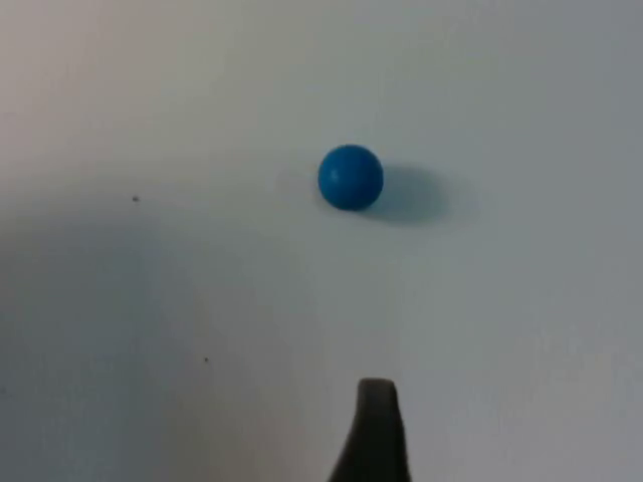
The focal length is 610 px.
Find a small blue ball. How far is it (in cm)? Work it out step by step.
Position in the image: (352, 173)
Opposite edges: (318, 177), (383, 177)
Apparent span = 383 − 318 = 65 px
Actual span ≈ 4.0 cm
Depth = focal length × actual span ÷ apparent span = 610 × 4.0 ÷ 65 = 37.5 cm
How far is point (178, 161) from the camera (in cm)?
42.3
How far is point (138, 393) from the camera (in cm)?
36.8
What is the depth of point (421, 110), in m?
0.440
